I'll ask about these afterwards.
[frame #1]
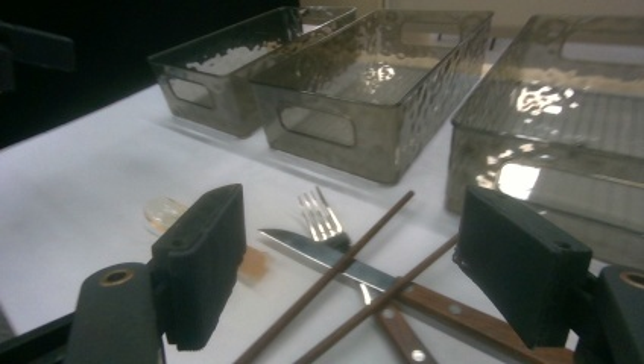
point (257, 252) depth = 9.0 inches
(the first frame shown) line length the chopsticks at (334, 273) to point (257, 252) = 2.2 inches
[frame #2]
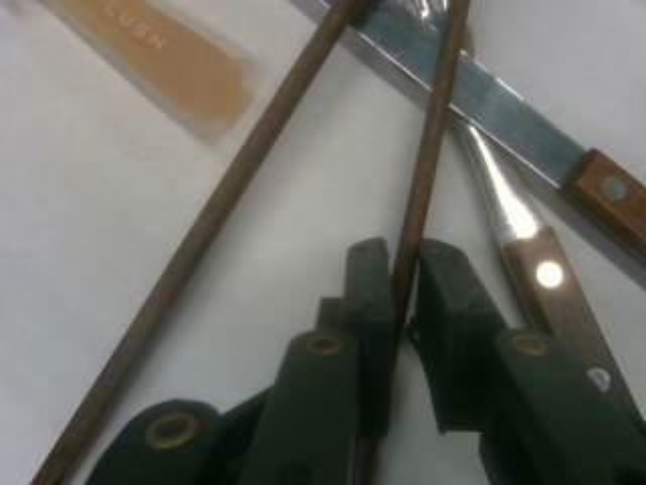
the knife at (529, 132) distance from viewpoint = 4.2 inches
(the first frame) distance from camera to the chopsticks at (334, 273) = 8.6 inches
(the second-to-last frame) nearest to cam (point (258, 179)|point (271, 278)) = Point (271, 278)
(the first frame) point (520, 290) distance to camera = 2.6 inches
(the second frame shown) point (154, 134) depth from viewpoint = 4.9 inches
